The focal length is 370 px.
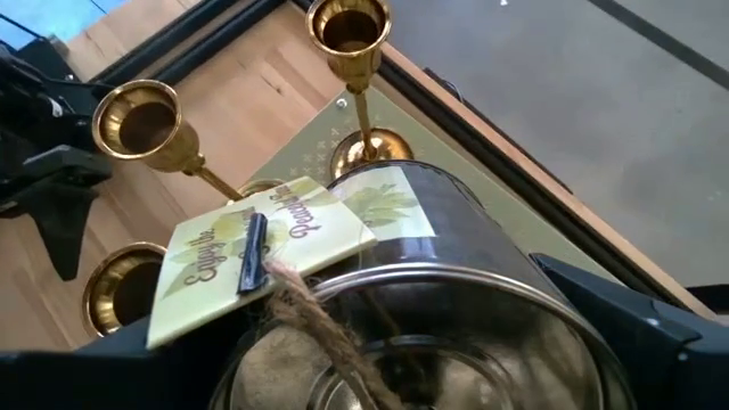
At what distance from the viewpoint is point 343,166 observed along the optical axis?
0.939 feet

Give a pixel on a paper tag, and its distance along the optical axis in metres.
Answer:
(268, 251), 0.072 metres

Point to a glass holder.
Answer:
[433,308]

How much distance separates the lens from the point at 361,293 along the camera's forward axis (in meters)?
0.07

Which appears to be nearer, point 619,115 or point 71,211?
point 71,211

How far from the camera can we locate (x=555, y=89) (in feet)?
4.55

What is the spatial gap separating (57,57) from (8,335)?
1.251 ft

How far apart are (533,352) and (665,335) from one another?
22 millimetres

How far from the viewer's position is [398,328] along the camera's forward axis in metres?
0.07

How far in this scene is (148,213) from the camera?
18.25 inches

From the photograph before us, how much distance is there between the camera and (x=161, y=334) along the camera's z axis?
0.06 m

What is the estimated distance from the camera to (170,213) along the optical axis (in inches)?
18.17

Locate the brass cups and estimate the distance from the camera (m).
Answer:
[136,120], 0.143 m

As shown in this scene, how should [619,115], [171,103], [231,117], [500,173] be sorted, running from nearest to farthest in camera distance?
1. [171,103]
2. [500,173]
3. [231,117]
4. [619,115]

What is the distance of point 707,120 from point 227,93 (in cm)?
162.9

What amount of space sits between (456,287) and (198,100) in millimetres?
537

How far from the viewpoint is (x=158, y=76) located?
0.51m

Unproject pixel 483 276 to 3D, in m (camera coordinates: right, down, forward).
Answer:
(0.020, 0.013, 0.066)

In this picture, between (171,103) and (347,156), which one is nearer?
(171,103)

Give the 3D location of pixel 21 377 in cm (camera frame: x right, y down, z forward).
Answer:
(-3.4, 1.7, 3.5)
